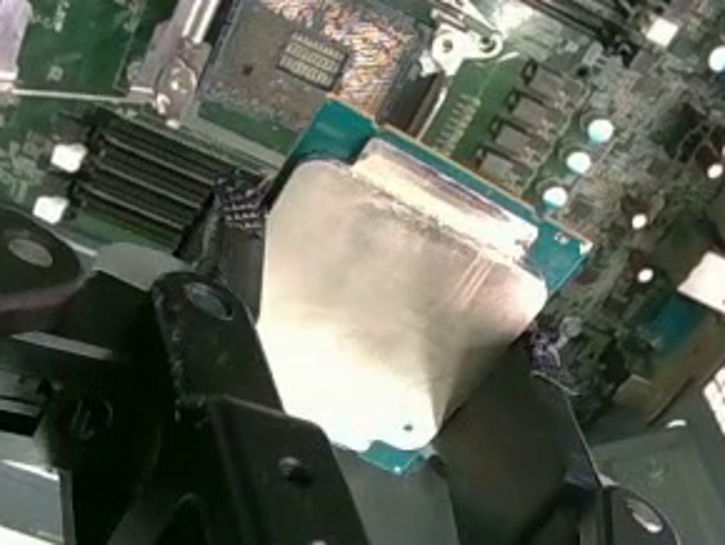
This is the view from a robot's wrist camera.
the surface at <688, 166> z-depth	340 mm.
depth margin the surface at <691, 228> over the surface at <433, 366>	191 mm.
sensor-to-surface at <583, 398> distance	388 mm.
